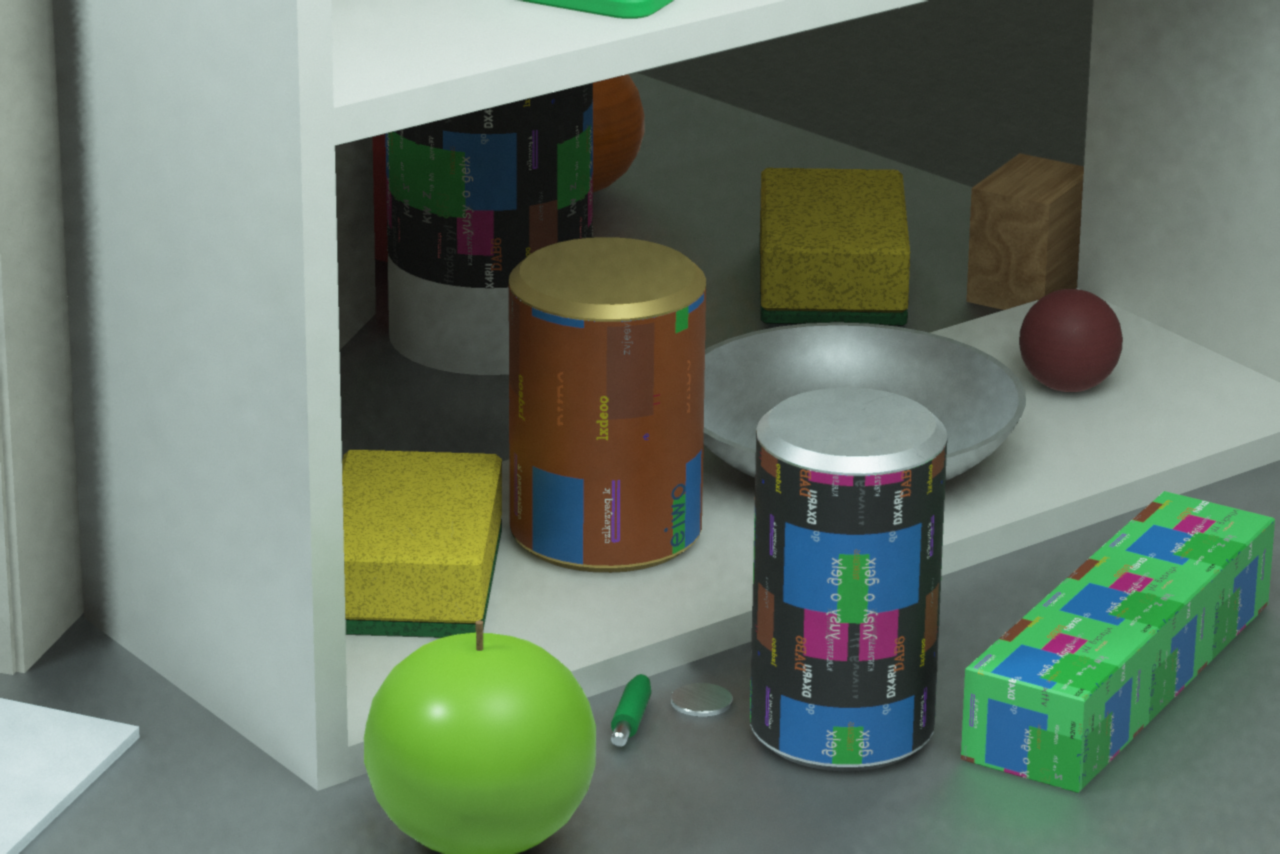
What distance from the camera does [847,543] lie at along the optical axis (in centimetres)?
143.9

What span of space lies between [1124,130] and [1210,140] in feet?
0.174

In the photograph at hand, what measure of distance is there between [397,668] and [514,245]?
38.8cm

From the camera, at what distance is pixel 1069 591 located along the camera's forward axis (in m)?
1.527

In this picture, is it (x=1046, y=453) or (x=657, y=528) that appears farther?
(x=1046, y=453)

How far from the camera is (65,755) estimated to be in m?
1.477

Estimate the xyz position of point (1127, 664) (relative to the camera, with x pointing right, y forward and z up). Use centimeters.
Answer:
(17.1, 148.1, -8.4)

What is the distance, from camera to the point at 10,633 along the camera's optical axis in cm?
153.3

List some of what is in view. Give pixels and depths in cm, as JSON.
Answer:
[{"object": "sponge", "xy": [419, 541], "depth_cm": 154.1}]

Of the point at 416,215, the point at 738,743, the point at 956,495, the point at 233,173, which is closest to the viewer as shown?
the point at 233,173

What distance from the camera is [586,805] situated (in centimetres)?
145.7

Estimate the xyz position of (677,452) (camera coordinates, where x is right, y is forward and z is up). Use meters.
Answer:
(0.014, 1.579, -0.010)

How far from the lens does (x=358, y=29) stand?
1.438 meters

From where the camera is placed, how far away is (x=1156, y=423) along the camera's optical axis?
67.72 inches

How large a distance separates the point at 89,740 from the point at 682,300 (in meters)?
0.272

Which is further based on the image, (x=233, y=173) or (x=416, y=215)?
(x=416, y=215)

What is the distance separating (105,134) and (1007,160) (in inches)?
121.60

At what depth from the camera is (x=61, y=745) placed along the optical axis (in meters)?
1.483
